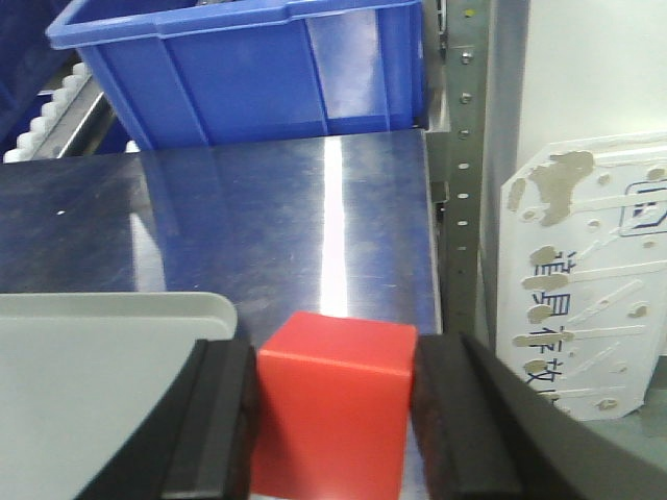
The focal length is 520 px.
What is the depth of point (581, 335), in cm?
92.2
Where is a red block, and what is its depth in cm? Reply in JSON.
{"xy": [335, 374], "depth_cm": 10.3}
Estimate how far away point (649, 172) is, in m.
0.73
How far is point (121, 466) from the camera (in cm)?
7.4
